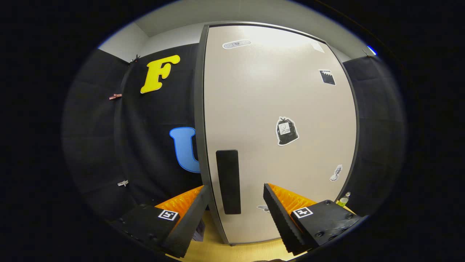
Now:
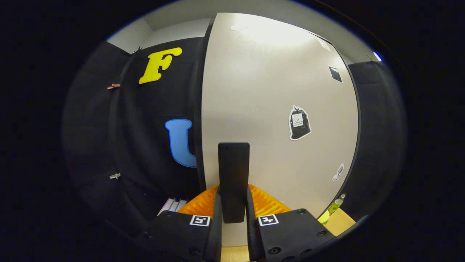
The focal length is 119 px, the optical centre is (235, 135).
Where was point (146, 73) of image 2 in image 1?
[147, 82]
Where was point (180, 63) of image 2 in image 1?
[179, 71]
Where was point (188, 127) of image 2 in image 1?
[192, 135]
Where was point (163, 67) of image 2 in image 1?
[163, 76]
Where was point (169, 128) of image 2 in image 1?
[173, 136]
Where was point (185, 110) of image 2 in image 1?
[188, 118]
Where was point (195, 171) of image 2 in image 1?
[199, 177]
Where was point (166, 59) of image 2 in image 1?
[165, 67]
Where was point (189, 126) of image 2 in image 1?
[192, 133]
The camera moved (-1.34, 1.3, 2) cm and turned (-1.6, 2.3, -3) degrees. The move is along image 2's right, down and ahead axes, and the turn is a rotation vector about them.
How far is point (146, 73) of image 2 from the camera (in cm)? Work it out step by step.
Match in image 1: (147, 82)
Lens distortion: too large to triangulate
Depth: about 49.0 cm
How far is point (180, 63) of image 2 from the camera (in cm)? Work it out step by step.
Match in image 1: (179, 71)
Lens distortion: too large to triangulate
Depth: about 53.3 cm
